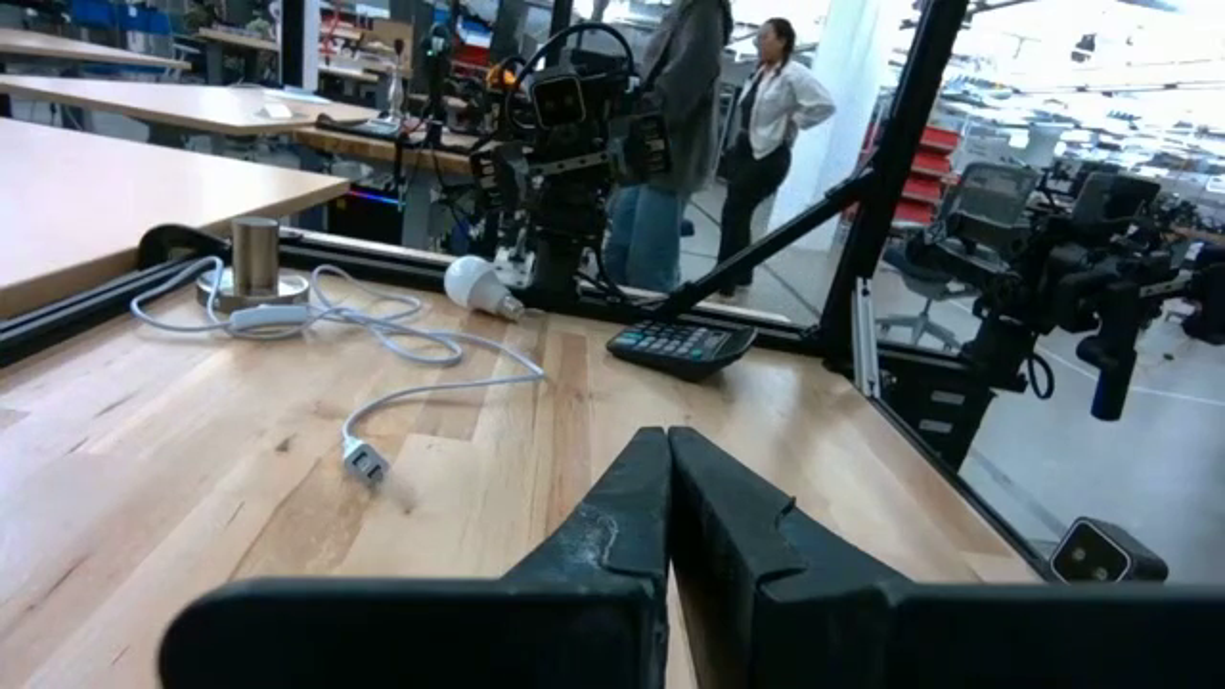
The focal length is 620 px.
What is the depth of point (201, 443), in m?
0.39
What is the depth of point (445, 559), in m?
0.34
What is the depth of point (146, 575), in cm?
28.7
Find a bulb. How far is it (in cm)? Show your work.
Pixel: (473, 288)
Edges: (452, 263), (508, 318)
Apparent size = √((508 − 452)² + (318 − 263)²) = 78 px
Actual size ≈ 8.8 cm
Distance = focal length × actual size ÷ apparent size = 620 × 8.8 ÷ 78 = 69.9 cm
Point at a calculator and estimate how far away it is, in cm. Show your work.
Pixel: (682, 351)
Edges: (607, 347), (739, 356)
Apparent size = √((739 − 607)² + (356 − 347)²) = 132 px
Actual size ≈ 13.9 cm
Distance = focal length × actual size ÷ apparent size = 620 × 13.9 ÷ 132 = 65.3 cm
